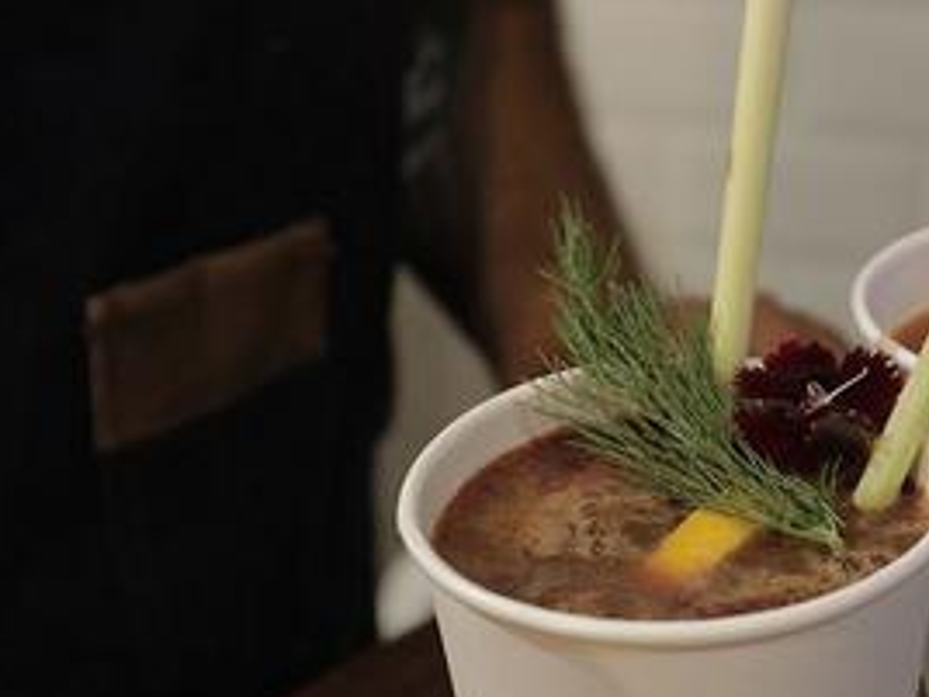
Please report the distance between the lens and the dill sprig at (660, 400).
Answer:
56.1 cm
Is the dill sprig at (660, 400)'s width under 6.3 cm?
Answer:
yes
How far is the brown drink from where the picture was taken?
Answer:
55.1 cm
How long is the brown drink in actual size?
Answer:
7.9 cm
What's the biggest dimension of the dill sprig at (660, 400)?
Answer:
6.9 cm
